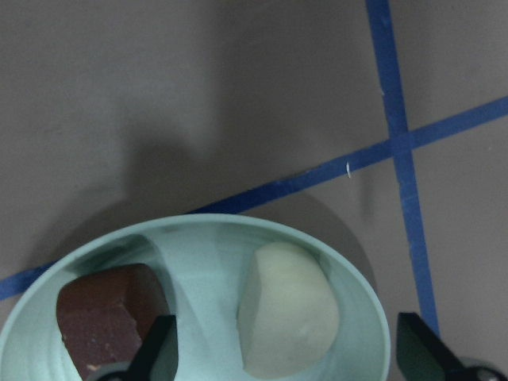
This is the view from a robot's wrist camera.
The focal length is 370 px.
To crop away whatever lies beyond the reddish-brown bun @ (110,317), on the side opposite the cream-white bun @ (286,305), which edge of the image would you trim, right or left? Answer: left
Coming at the reddish-brown bun @ (110,317) from the side nearest the gripper: is that from the left or right in the image? Answer: right
